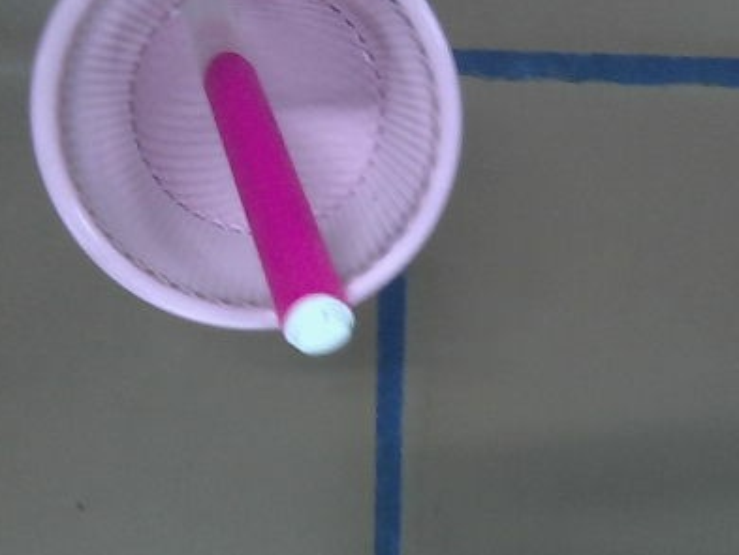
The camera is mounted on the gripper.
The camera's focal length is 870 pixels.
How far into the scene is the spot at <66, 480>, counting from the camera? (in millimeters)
306 mm
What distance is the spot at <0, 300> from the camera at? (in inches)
11.4 in
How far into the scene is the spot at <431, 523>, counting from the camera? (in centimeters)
32.5 cm
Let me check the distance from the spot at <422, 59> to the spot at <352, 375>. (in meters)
0.136 m
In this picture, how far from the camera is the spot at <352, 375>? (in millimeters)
308 mm
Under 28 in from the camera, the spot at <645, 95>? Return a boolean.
True
